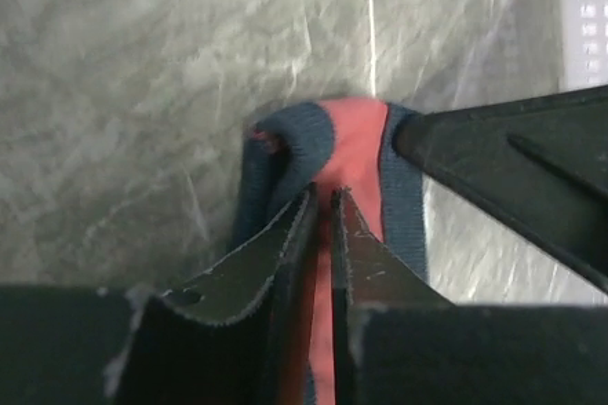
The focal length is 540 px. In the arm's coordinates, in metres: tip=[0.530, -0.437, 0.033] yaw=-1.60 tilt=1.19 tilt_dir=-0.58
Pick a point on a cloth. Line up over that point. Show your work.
Cloth: at (334, 145)
Where the gripper would land: (302, 198)
Offset right in the picture ~ 0.005 m
Offset up in the picture ~ 0.015 m
Picture right, in the arm's axes = (cos(yaw), sin(yaw)) = (cos(-1.60), sin(-1.60)) = (-0.029, -1.000)
Picture up, in the arm's axes = (-sin(yaw), cos(yaw)) = (1.000, -0.029)
Move = offset right * picture right + offset up * picture up = 0.005 * (-0.029, -1.000) + 0.015 * (1.000, -0.029) = (0.015, -0.005) m
Goal = tip + move = (0.530, -0.437) + (0.015, -0.005) = (0.545, -0.442) m
Distance to move = sqrt(0.015**2 + (-0.005)**2) = 0.016 m
Lined up before moving (within 0.02 m)? 0.016 < 0.02, so yes
